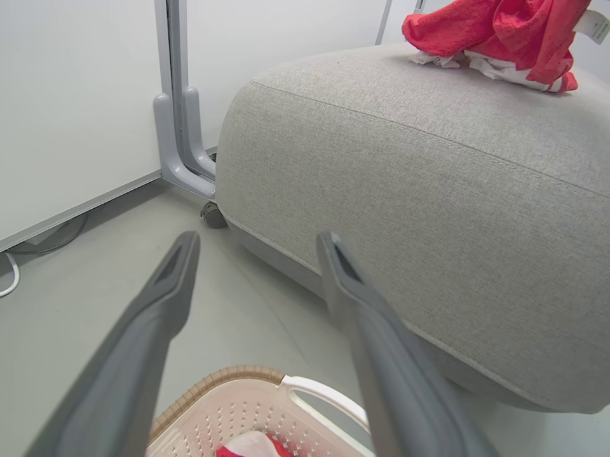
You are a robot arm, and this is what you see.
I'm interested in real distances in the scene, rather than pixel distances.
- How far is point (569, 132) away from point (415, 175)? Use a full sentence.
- A straight line from point (569, 132) to point (415, 175) would be 14.5 cm long.
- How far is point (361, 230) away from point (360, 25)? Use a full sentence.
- A straight line from point (361, 230) to point (360, 25) would be 112.7 cm long.
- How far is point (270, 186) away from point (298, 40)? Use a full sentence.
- A straight line from point (270, 186) to point (298, 40) would be 67.6 cm long.
